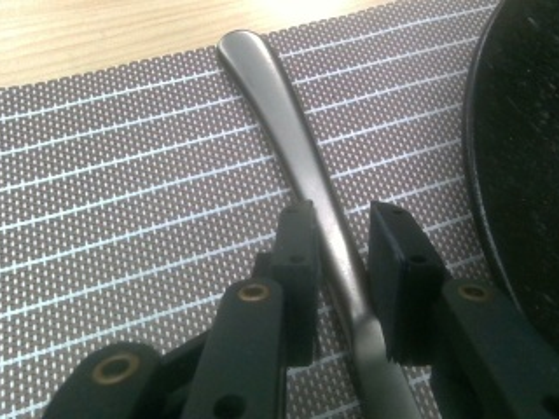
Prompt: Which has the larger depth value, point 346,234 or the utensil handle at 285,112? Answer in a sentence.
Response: That would be the utensil handle at 285,112.

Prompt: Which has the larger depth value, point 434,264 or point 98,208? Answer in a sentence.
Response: That would be point 98,208.

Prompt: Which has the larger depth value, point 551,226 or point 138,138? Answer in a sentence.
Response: That would be point 138,138.

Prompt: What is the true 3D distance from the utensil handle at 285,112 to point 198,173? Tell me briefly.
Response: ~0.034 m

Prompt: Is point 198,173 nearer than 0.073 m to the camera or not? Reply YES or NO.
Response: NO

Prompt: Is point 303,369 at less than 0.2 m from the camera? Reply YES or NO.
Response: YES

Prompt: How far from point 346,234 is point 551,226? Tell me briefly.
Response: Roughly 0.054 m in a straight line.

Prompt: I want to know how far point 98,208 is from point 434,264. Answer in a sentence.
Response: My estimate is 0.096 m.

